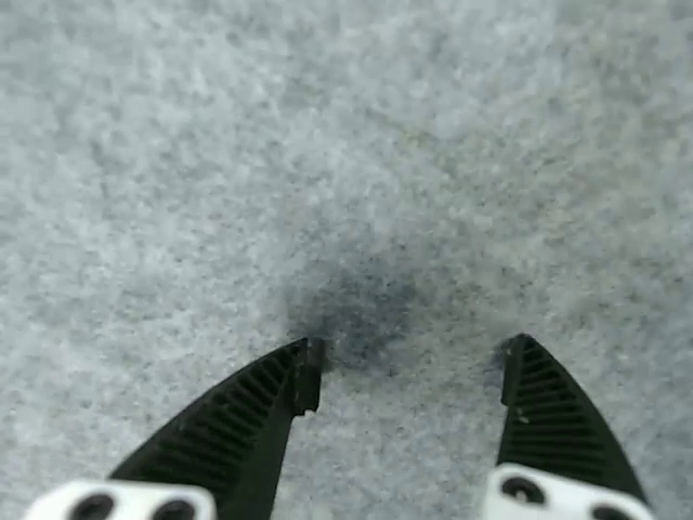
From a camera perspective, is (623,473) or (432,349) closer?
(623,473)

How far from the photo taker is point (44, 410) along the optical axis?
0.126 meters

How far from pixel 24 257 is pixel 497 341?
0.357 ft

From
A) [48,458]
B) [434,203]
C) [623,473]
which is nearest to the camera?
[623,473]

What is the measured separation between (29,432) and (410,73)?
0.423 feet

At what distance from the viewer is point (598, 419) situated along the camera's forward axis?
0.088 metres

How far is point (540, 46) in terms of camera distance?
9.0cm

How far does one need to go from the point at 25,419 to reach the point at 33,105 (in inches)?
3.20

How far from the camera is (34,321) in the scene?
11.4 centimetres

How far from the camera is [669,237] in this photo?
4.21 inches

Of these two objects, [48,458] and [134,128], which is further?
[48,458]

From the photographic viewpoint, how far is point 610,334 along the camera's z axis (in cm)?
11.8

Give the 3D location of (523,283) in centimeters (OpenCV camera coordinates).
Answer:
(4.3, 0.6, 11.2)

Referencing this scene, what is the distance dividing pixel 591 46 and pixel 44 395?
0.144 m

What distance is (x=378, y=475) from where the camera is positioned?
0.139 m

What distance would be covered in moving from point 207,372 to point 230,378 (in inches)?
0.90

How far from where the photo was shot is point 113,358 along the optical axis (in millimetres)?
119

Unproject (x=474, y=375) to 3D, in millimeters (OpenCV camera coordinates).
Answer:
(35, 30, 123)

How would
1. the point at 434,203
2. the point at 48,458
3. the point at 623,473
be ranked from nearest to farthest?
the point at 623,473, the point at 434,203, the point at 48,458

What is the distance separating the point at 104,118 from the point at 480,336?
9.4 cm

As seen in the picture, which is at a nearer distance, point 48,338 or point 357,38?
point 357,38

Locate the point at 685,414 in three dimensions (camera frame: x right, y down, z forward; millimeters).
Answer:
(93, 42, 130)

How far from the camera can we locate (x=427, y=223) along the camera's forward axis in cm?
10.5
